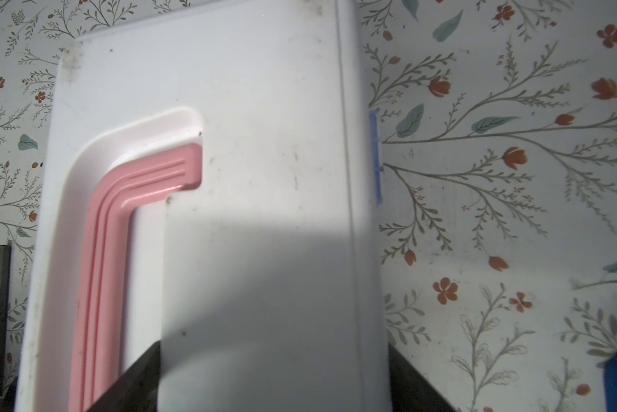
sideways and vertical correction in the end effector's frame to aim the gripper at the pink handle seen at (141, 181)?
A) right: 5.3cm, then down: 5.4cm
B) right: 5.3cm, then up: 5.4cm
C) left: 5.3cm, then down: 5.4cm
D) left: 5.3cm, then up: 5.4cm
D)
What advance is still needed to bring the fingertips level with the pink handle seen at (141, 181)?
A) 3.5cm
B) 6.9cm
A)
